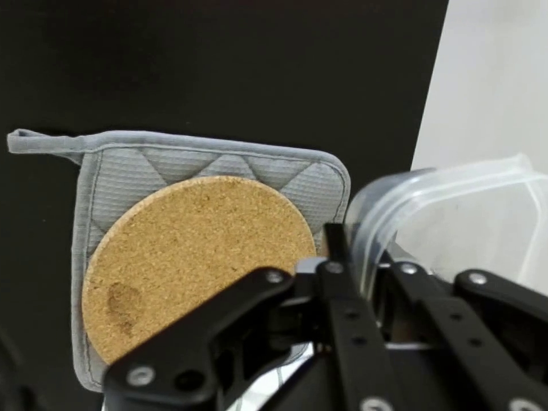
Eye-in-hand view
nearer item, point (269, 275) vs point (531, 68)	point (269, 275)
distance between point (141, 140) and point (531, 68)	36.3 cm
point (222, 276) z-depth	31.7 cm
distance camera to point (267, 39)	28.0 cm
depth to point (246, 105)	29.3 cm
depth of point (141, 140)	26.8 cm
